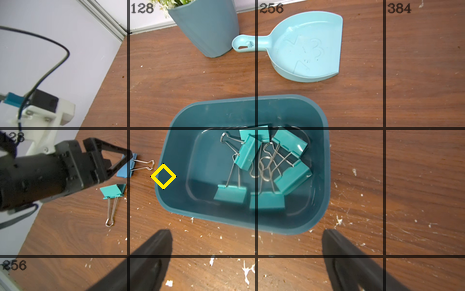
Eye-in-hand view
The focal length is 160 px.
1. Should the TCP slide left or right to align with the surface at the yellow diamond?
left
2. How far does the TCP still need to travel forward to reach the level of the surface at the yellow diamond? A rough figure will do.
15 cm
